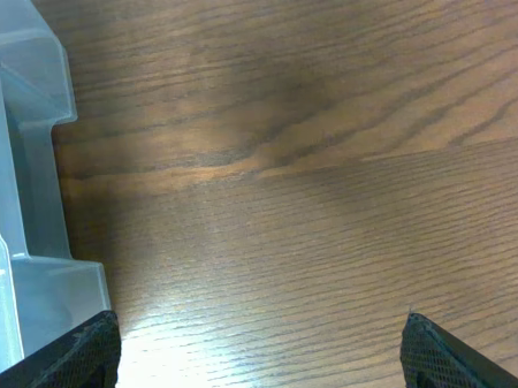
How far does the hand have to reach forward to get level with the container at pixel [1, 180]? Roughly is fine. Around 56 mm.
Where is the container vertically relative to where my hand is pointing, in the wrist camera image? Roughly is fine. 23 mm up.
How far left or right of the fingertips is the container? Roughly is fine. 96 mm left.
